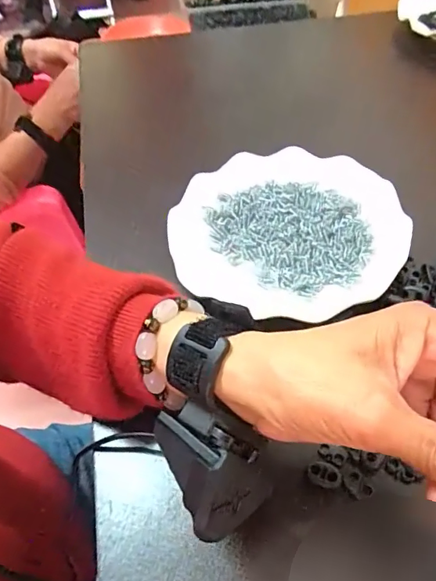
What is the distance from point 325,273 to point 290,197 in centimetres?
8.9

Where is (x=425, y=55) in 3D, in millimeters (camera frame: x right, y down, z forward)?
(262, -287, 571)

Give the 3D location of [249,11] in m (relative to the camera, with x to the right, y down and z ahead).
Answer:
(0.071, -0.510, 0.906)

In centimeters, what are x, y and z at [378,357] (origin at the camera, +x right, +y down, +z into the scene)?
(6.5, 2.8, 17.6)

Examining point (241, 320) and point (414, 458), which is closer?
point (414, 458)

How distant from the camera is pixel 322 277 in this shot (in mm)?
334

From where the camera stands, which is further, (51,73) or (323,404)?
(51,73)

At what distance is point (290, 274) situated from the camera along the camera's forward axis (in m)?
0.341

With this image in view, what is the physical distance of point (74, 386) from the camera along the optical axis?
285 millimetres

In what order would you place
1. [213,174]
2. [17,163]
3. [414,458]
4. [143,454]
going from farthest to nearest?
[17,163]
[213,174]
[143,454]
[414,458]

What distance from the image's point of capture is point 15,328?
0.941 ft

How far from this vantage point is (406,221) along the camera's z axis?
348mm

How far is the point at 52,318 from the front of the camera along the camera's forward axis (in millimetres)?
277

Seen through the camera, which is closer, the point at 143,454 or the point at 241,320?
the point at 241,320

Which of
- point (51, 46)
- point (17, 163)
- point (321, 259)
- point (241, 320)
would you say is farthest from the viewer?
point (51, 46)

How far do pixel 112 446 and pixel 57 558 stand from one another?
14.9 centimetres

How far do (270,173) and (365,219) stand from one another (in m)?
0.094

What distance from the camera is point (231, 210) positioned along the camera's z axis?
1.281 feet

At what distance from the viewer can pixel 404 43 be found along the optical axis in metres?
0.570

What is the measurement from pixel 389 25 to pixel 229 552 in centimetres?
61.7

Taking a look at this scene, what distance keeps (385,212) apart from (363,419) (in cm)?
24.1

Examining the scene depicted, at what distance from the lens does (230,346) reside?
20.3 centimetres

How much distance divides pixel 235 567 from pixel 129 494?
2.89 inches
